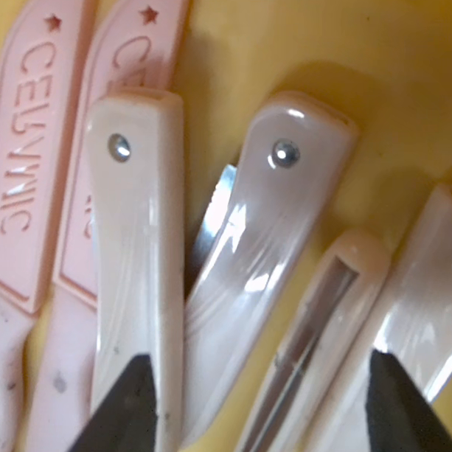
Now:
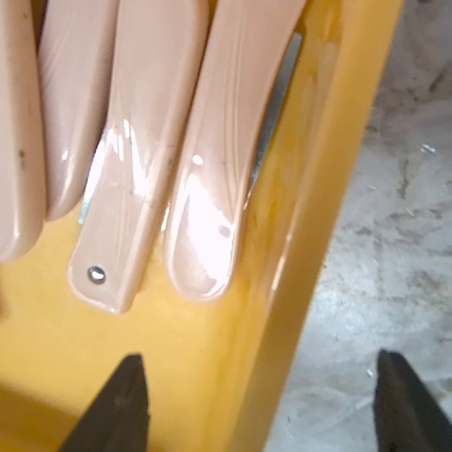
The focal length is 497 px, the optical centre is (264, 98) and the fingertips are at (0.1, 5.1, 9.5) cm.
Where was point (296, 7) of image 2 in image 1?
out of view
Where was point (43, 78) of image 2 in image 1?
[190, 327]
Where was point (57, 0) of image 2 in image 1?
[220, 258]
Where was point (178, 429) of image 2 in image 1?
out of view
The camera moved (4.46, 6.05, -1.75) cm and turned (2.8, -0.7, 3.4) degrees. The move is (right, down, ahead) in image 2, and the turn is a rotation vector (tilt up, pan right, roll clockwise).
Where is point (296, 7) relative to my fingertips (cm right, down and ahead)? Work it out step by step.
Same point in image 1: out of view, so can't triangulate
Depth ~ 11.8 cm
Right of the camera ~ 0.7 cm
Down from the camera ~ -2.0 cm
Offset = (right, down, depth) - fingertips = (0.7, -2.0, 11.8) - (0.1, 5.1, 9.5) = (0.6, -7.1, 2.3) cm
If I closed now, would that point be between the fingertips? no
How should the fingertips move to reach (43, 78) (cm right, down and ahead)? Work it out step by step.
Same point in image 1: (190, 327)
Lens distortion: small
Without the rotation = (190, 327) rotated by (-2.8, 0.7, -3.4) degrees = (209, 361)
Parallax in y = 361 - 78 = 283 px
Pixels from centre = 361 - 98 = 263 px
Depth = (focal length * move down - pixels from centre * move ahead) / parallax = (497 * 6.05 - 263 * (-1.75)) / 283 = (3006.85 - (-460.25)) / 283 = 3467.1 / 283 = 12.3 cm
Right of the camera = (x - centre x) * depth / focal length = (43 - 264) * 12.3 / 497 = -5.5 cm
Down from the camera = (y - centre y) * depth / focal length = (78 - 98) * 12.3 / 497 = -0.5 cm
Offset = (right, down, depth) - fingertips = (-5.5, -0.5, 12.3) - (0.1, 5.1, 9.5) = (-5.6, -5.6, 2.8) cm
If I closed now, would that point be between the fingertips? no
